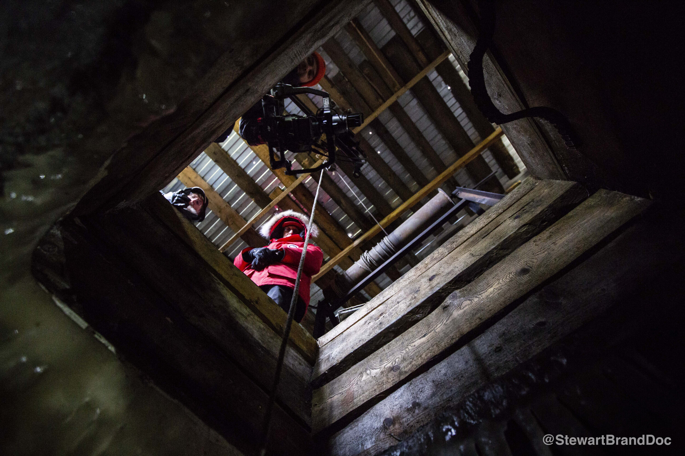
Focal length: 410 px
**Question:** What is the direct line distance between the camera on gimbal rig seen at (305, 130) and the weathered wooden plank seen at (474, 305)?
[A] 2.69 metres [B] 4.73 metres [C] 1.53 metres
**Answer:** C

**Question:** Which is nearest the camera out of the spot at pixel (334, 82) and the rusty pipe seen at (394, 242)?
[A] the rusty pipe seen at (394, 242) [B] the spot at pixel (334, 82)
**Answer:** A

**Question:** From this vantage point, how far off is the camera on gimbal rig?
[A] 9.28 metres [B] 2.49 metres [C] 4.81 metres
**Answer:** B

